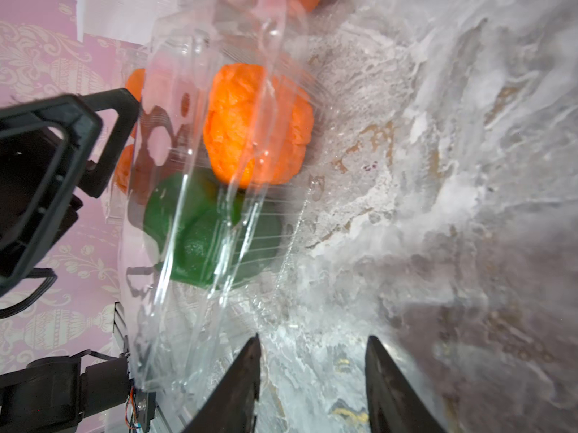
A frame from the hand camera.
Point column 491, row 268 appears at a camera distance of 8 centimeters.
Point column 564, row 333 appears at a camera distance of 6 centimeters.
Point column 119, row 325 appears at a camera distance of 62 centimeters.
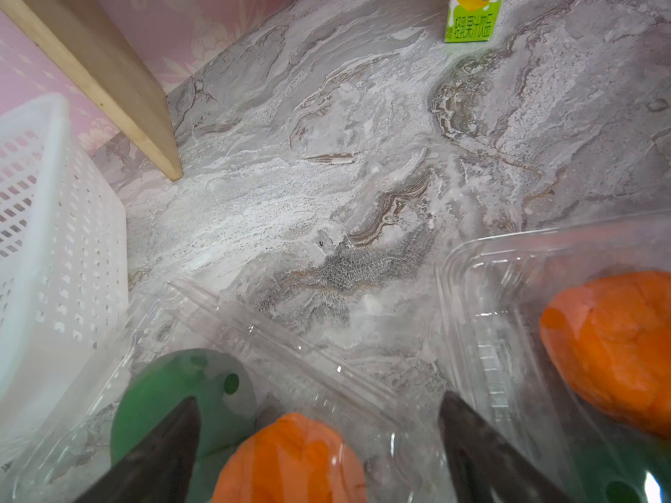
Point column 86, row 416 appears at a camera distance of 20 centimeters.
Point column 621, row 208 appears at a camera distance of 19 centimeters.
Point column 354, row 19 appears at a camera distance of 37 centimeters.
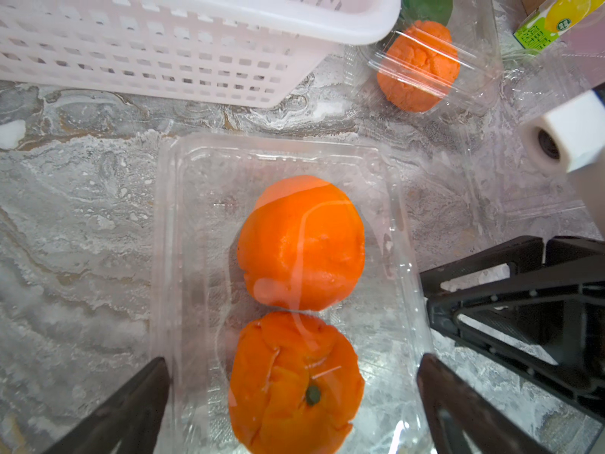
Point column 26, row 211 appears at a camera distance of 14 centimeters.
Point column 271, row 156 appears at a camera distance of 20 centimeters.
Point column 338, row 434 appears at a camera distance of 11 centimeters.
